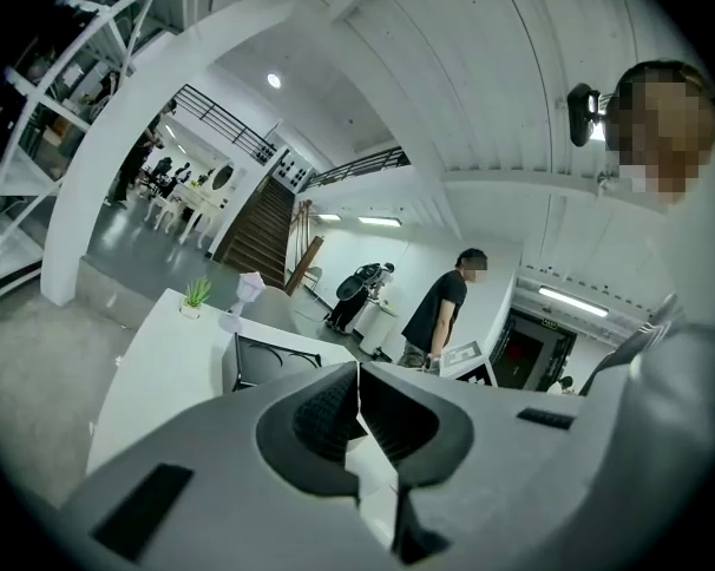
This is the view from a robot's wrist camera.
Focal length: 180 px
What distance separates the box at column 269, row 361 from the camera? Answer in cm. 33.8
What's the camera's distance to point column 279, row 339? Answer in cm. 58.8
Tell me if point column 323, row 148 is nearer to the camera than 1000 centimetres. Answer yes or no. Yes.
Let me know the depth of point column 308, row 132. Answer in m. 4.438
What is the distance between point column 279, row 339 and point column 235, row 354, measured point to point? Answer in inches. 12.4
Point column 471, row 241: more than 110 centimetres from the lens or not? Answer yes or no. Yes.
